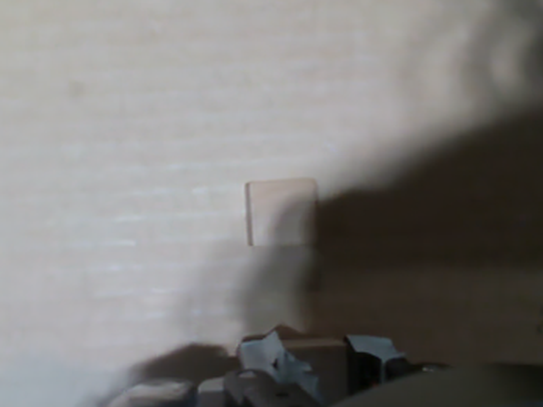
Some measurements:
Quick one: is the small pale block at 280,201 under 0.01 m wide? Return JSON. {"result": false}
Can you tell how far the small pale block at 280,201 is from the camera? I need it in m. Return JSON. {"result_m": 0.221}
